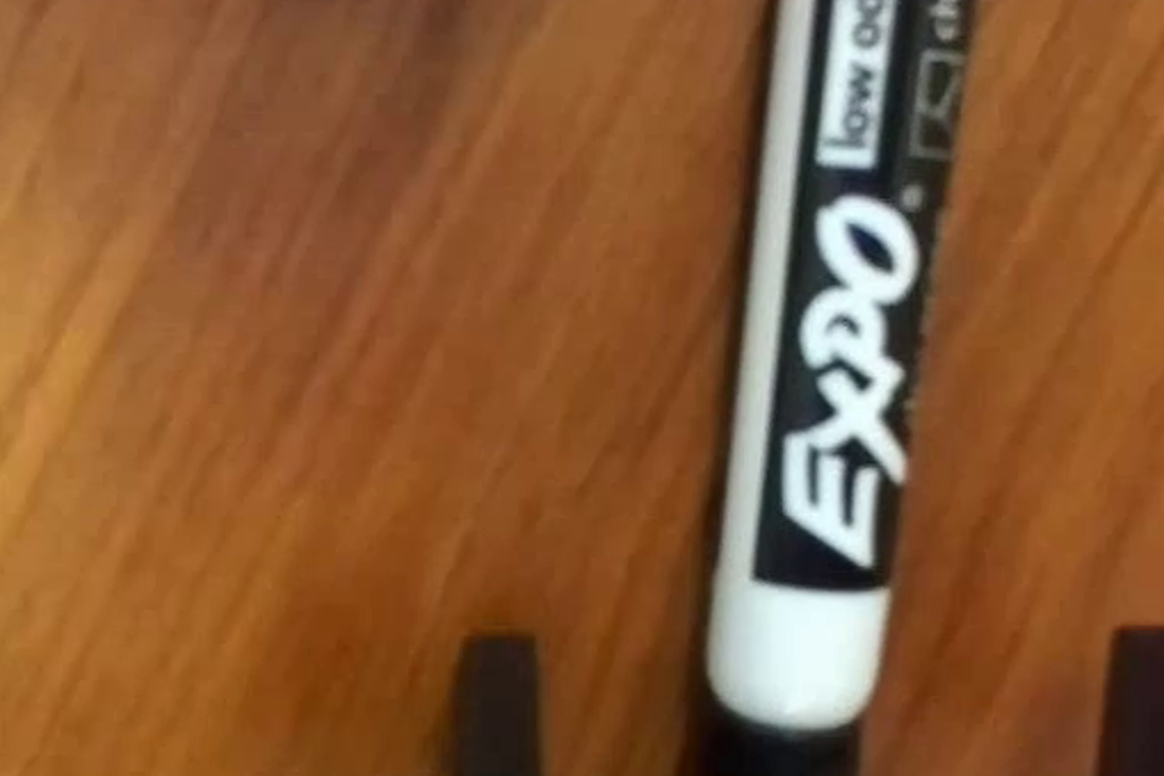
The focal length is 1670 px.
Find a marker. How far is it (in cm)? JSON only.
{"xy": [813, 485], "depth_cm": 15.8}
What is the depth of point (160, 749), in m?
0.161
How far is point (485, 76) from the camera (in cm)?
15.1
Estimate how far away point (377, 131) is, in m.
0.151
